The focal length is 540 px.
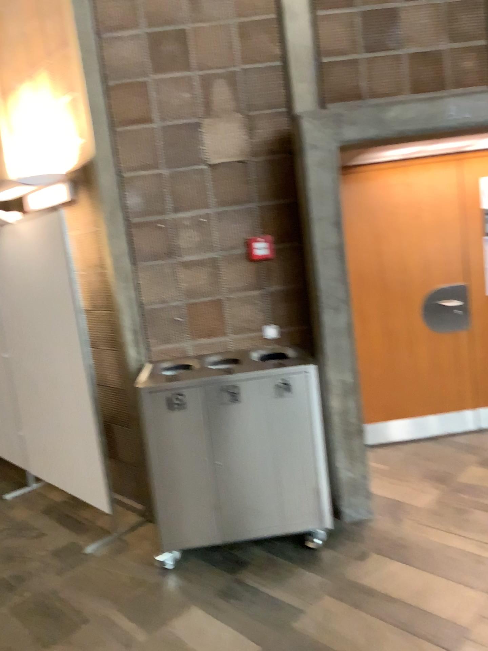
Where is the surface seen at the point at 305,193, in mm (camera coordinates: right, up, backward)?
(329, 662, -2842)

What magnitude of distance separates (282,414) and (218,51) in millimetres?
2045

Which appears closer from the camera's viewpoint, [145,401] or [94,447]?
[145,401]

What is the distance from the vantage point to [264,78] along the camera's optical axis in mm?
3076

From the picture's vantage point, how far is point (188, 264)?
125 inches

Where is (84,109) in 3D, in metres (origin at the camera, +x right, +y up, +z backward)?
(-0.88, 1.16, -2.99)

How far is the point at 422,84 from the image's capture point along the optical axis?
313 cm

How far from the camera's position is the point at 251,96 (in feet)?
10.1

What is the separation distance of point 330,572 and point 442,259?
2427 mm

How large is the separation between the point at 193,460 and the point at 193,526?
0.36m

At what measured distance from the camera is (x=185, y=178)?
3.11 meters

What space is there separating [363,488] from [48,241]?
2302 mm

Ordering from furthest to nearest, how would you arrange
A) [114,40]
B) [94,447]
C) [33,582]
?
[94,447] > [114,40] > [33,582]

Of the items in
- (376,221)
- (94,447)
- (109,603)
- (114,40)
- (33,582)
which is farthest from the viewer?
(376,221)

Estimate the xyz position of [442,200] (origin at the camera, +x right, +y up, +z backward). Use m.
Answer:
(1.46, 0.86, -3.94)

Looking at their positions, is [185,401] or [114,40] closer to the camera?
[185,401]

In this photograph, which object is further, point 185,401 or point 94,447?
point 94,447

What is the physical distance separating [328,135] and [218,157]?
0.66 m

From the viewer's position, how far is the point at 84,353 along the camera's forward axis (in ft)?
10.3

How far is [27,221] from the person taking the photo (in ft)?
10.3

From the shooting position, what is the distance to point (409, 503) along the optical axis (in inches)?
122

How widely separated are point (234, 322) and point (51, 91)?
1.74 meters

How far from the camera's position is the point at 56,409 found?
341 cm
